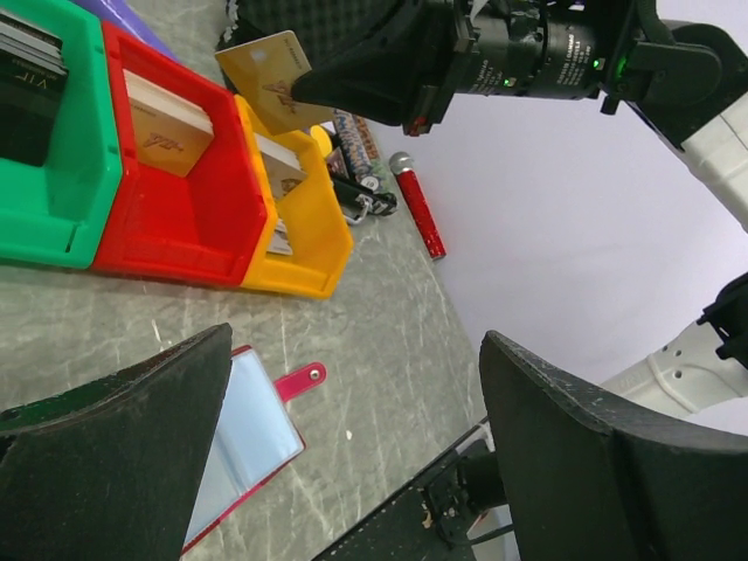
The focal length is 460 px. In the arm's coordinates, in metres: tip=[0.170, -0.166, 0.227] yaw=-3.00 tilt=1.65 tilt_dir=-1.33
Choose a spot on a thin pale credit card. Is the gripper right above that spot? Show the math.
Thin pale credit card: pixel (263, 67)
Spot straight below the gripper: (49, 498)
Error right in the image ≈ -0.054 m, ignoring height (the point only appears right of the landing spot because of the viewpoint)
Error up in the image ≈ 0.222 m
Image right, in the arm's axes = (cos(yaw), sin(yaw)) = (cos(-3.00), sin(-3.00)) = (-0.990, -0.141)
Image up, in the arm's axes = (-sin(yaw), cos(yaw)) = (0.141, -0.990)
Move = error right × image right + error up × image up = -0.054 × (-0.990, -0.141) + 0.222 × (0.141, -0.990) = (0.085, -0.212) m
Goal = tip + move = (0.170, -0.166) + (0.085, -0.212) = (0.255, -0.378) m
Distance to move = √(0.085² + (-0.212)²) = 0.228 m
Lined up (within 0.02 m)? 0.228 ≥ 0.02, so no
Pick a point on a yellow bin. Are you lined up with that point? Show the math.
Yellow bin: pixel (320, 240)
Spot straight below the gripper: (49, 498)
Error right in the image ≈ 0.111 m
Error up in the image ≈ 0.293 m
Image right, in the arm's axes = (cos(yaw), sin(yaw)) = (cos(-3.00), sin(-3.00)) = (-0.990, -0.141)
Image up, in the arm's axes = (-sin(yaw), cos(yaw)) = (0.141, -0.990)
Move = error right × image right + error up × image up = 0.111 × (-0.990, -0.141) + 0.293 × (0.141, -0.990) = (-0.069, -0.306) m
Goal = tip + move = (0.170, -0.166) + (-0.069, -0.306) = (0.101, -0.472) m
Distance to move = √((-0.069)² + (-0.306)²) = 0.314 m
Lined up (within 0.02 m)? 0.314 ≥ 0.02, so no
